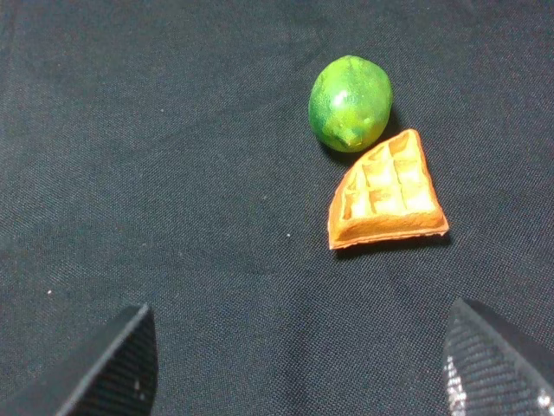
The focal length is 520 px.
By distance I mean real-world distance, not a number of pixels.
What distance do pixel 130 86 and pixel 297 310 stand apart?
0.258 m

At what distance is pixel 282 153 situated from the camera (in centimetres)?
43.4

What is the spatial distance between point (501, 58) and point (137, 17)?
348mm

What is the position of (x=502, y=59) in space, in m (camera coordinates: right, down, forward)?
(0.206, -0.132, 0.482)

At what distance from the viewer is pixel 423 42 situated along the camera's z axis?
49.5cm

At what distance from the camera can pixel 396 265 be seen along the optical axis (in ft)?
1.249

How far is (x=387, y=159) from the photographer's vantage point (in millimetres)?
391

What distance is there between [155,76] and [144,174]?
0.353 ft

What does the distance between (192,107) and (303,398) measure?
26.1cm

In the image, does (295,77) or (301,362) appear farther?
(295,77)

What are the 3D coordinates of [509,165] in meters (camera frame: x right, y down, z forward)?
(0.186, -0.032, 0.422)

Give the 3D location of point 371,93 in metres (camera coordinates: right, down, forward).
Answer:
(0.071, -0.083, 0.391)

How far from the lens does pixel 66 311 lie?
1.219 ft

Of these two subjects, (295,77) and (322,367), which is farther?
(295,77)

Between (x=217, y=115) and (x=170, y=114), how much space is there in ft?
0.137

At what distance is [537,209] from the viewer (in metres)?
0.401

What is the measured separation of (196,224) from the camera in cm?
40.3

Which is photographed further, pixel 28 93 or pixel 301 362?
pixel 28 93

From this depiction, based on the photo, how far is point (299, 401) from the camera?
0.336 metres

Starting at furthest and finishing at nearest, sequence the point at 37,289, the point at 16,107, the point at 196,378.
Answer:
the point at 16,107 → the point at 37,289 → the point at 196,378

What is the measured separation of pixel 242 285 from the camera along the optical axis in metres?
0.377

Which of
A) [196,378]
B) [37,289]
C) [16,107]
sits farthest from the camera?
[16,107]

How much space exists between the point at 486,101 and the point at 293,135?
169 millimetres
